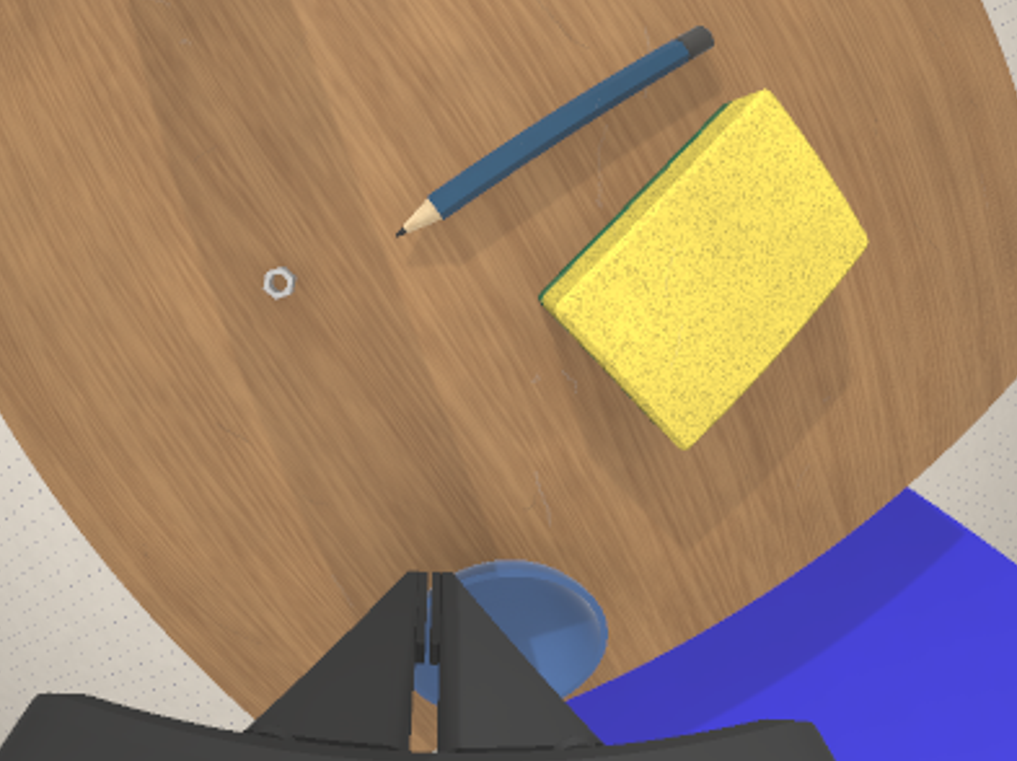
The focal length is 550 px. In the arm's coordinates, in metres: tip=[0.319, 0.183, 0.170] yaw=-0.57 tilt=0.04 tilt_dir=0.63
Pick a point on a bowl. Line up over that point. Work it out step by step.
Bowl: at (531, 622)
Going straight down, the gripper lands at: (432, 424)
Offset right in the picture ≈ 0.045 m
Offset up in the picture ≈ -0.089 m
Picture right, in the arm's axes = (cos(yaw), sin(yaw)) = (cos(-0.57), sin(-0.57)) = (0.842, -0.540)
Picture up, in the arm's axes = (-sin(yaw), cos(yaw)) = (0.540, 0.842)
Move = offset right * picture right + offset up * picture up = 0.045 * (0.842, -0.540) + (-0.089) * (0.540, 0.842) = (-0.010, -0.099) m
New position = tip + move = (0.319, 0.183) + (-0.010, -0.099) = (0.309, 0.084) m
Distance to move = sqrt((-0.010)^2 + (-0.099)^2) = 0.100 m
Lined up already (within 0.02 m)? 0.100 >= 0.02, so no
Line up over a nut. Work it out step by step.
Nut: at (270, 283)
Going straight down, the gripper lands at: (432, 424)
Offset right in the picture ≈ -0.056 m
Offset up in the picture ≈ 0.051 m
Picture right, in the arm's axes = (cos(yaw), sin(yaw)) = (cos(-0.57), sin(-0.57)) = (0.842, -0.540)
Picture up, in the arm's axes = (-sin(yaw), cos(yaw)) = (0.540, 0.842)
Move = offset right * picture right + offset up * picture up = -0.056 * (0.842, -0.540) + 0.051 * (0.540, 0.842) = (-0.020, 0.073) m
New position = tip + move = (0.319, 0.183) + (-0.020, 0.073) = (0.299, 0.256) m
Distance to move = sqrt((-0.020)^2 + 0.073^2) = 0.076 m
Lined up already (within 0.02 m)? 0.076 >= 0.02, so no
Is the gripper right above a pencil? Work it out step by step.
Pencil: at (557, 128)
Going straight down, the gripper lands at: (432, 424)
Offset right in the picture ≈ 0.037 m
Offset up in the picture ≈ 0.103 m
Picture right, in the arm's axes = (cos(yaw), sin(yaw)) = (cos(-0.57), sin(-0.57)) = (0.842, -0.540)
Picture up, in the arm's axes = (-sin(yaw), cos(yaw)) = (0.540, 0.842)
Move = offset right * picture right + offset up * picture up = 0.037 * (0.842, -0.540) + 0.103 * (0.540, 0.842) = (0.087, 0.067) m
New position = tip + move = (0.319, 0.183) + (0.087, 0.067) = (0.406, 0.250) m
Distance to move = sqrt(0.087^2 + 0.067^2) = 0.110 m
Lined up (within 0.02 m)? 0.110 >= 0.02, so no
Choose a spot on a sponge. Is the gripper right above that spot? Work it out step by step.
Sponge: at (710, 267)
Going straight down, the gripper lands at: (432, 424)
Offset right in the picture ≈ 0.083 m
Offset up in the picture ≈ 0.063 m
Picture right, in the arm's axes = (cos(yaw), sin(yaw)) = (cos(-0.57), sin(-0.57)) = (0.842, -0.540)
Picture up, in the arm's axes = (-sin(yaw), cos(yaw)) = (0.540, 0.842)
Move = offset right * picture right + offset up * picture up = 0.083 * (0.842, -0.540) + 0.063 * (0.540, 0.842) = (0.104, 0.008) m
New position = tip + move = (0.319, 0.183) + (0.104, 0.008) = (0.423, 0.191) m
Distance to move = sqrt(0.104^2 + 0.008^2) = 0.104 m
Lined up (within 0.02 m)? 0.104 >= 0.02, so no
